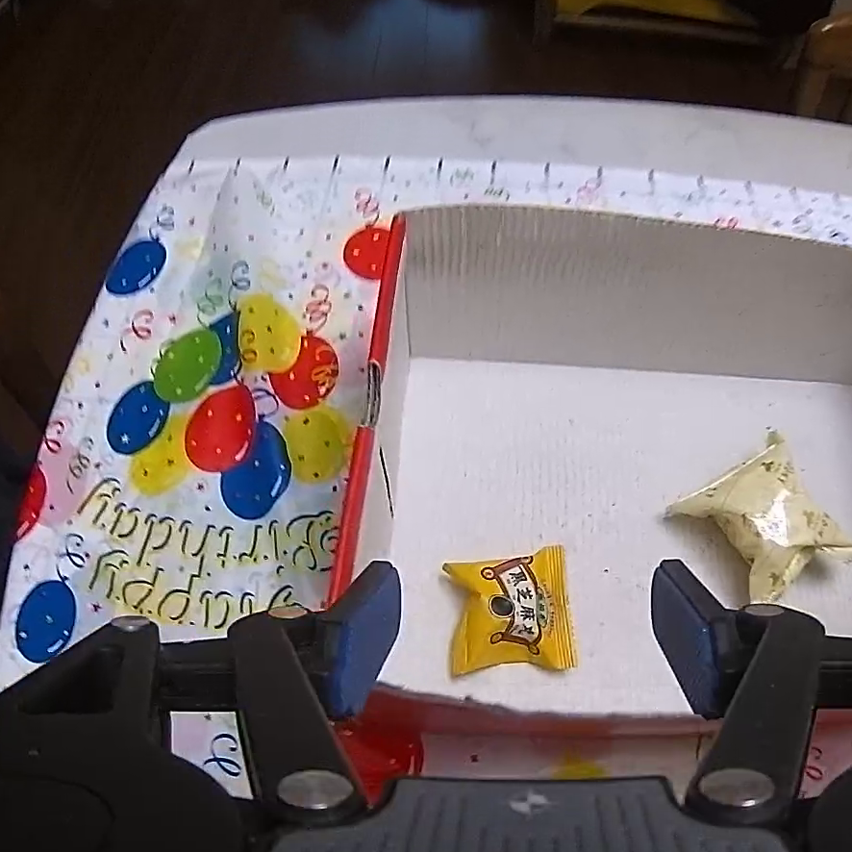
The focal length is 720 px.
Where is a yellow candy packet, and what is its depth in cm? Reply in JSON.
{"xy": [515, 616], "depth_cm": 30.3}
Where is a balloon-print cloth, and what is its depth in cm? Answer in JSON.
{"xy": [185, 495], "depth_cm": 34.2}
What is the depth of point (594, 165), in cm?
51.0
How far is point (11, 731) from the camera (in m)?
0.057
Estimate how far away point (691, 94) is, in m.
1.806
